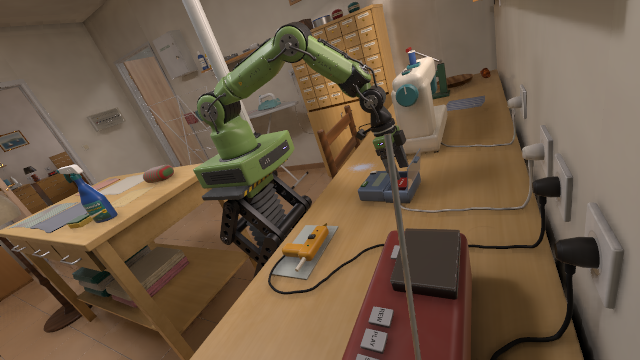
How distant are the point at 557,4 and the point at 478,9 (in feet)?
6.70

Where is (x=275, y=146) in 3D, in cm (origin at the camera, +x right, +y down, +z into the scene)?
(-14.9, -11.2, 93.1)

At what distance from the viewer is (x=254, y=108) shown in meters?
3.38

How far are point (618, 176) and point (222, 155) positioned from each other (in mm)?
879

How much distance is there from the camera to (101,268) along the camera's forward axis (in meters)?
1.17

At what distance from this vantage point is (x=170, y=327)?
4.341 ft

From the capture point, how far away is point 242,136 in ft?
2.90

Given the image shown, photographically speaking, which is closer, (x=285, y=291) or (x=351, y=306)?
(x=351, y=306)

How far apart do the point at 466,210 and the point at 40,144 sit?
26.343ft

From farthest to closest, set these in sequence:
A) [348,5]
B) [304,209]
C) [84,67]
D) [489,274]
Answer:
[84,67]
[348,5]
[304,209]
[489,274]

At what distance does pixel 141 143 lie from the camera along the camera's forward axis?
449.0 centimetres

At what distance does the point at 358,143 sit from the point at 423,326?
1.30 metres

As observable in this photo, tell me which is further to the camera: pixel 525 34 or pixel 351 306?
pixel 525 34

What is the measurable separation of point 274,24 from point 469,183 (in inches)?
104.01

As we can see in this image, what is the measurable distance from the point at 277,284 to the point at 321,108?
224.0 centimetres

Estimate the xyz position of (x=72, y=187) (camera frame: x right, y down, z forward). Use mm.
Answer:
(-5210, 158, 5851)

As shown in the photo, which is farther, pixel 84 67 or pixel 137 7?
pixel 84 67

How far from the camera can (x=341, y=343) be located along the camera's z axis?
19.21 inches

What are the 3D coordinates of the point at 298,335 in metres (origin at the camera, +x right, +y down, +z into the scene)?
(-0.041, 0.296, 0.529)

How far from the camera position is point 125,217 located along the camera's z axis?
1.19m

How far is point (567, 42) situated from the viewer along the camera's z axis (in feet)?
1.29

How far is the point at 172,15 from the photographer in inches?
126.52

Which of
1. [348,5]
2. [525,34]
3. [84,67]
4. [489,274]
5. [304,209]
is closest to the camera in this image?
[489,274]
